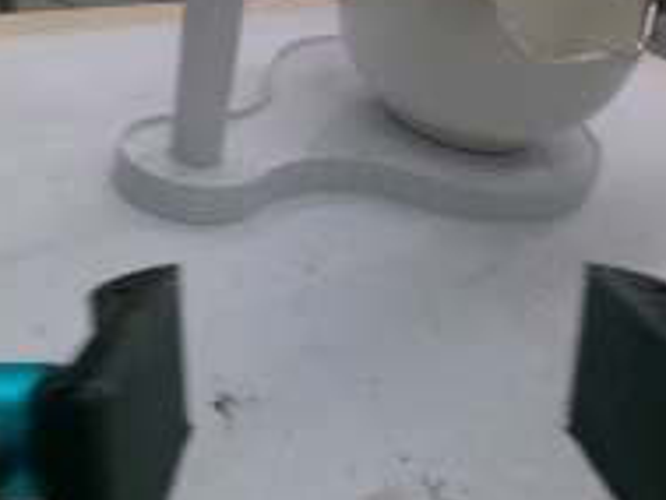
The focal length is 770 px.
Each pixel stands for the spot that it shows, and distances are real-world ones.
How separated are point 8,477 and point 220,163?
0.23m

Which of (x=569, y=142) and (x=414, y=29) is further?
(x=569, y=142)

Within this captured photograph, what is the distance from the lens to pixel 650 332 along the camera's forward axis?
0.09 metres

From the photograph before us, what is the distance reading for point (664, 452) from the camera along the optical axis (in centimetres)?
8.7

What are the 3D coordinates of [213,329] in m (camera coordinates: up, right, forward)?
(-0.024, -0.036, 0.230)

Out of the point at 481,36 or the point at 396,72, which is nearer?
the point at 481,36

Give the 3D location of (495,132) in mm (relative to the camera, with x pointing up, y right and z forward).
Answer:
(49, 69, 331)

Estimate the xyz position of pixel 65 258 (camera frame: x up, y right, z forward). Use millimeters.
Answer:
(-3, -85, 242)

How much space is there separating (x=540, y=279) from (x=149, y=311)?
235 mm

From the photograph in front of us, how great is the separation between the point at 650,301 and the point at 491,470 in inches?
4.93

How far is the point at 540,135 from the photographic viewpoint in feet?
1.10

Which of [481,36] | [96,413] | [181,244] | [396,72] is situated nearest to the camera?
[96,413]

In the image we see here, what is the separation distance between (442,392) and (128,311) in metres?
0.16

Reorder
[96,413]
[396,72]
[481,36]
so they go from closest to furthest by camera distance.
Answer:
1. [96,413]
2. [481,36]
3. [396,72]

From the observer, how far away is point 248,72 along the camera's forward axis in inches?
14.88

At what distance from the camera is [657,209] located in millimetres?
392

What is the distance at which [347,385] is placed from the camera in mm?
223

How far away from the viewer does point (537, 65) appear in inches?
11.82

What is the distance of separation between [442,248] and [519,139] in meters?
0.07

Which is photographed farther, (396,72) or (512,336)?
(396,72)

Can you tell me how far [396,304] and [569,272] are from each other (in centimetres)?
9.0

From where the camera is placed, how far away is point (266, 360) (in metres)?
0.22

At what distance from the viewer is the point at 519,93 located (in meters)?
0.31
